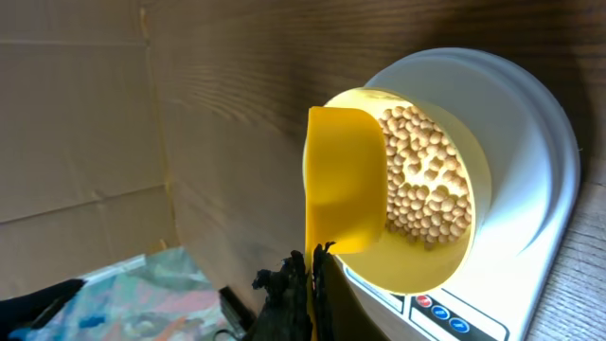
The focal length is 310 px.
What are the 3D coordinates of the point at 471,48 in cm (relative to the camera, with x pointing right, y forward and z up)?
(10.8, 19.3, 7.6)

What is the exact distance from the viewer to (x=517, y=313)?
18.4cm

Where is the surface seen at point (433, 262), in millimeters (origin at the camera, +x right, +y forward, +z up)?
(79, 181, -56)

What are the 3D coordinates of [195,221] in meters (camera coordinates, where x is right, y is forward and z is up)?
(-0.259, 0.762, -0.130)

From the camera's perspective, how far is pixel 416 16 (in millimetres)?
216

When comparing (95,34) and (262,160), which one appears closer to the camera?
(262,160)

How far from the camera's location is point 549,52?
163mm

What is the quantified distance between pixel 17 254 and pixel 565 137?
1010 millimetres

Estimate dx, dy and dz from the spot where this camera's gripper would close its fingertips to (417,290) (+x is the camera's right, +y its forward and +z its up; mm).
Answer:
(62, 67, -30)

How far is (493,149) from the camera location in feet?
0.52

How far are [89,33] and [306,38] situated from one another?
65.0 cm

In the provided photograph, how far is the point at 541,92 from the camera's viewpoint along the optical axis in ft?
0.50

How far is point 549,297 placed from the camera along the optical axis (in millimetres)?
188

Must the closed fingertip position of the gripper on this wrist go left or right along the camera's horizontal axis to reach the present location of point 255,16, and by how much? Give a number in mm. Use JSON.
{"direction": "left", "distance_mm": 54}

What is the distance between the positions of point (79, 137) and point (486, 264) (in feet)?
2.83

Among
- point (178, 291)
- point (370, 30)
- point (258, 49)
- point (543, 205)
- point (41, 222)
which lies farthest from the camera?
point (178, 291)

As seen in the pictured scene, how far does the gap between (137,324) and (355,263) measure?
1024 millimetres

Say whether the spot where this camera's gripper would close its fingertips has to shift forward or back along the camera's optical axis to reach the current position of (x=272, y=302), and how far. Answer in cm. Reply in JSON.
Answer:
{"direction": "back", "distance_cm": 2.5}

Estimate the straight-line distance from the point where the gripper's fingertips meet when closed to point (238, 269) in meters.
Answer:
0.54

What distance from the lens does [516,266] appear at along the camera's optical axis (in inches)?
6.96

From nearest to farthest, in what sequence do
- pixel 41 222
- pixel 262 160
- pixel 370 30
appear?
pixel 370 30, pixel 262 160, pixel 41 222

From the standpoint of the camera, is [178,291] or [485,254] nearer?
[485,254]

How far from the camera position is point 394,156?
0.20 metres

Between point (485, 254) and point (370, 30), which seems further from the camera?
point (370, 30)

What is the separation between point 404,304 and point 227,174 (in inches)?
14.42

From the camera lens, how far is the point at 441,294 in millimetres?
225

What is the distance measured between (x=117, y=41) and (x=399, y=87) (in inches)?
30.81
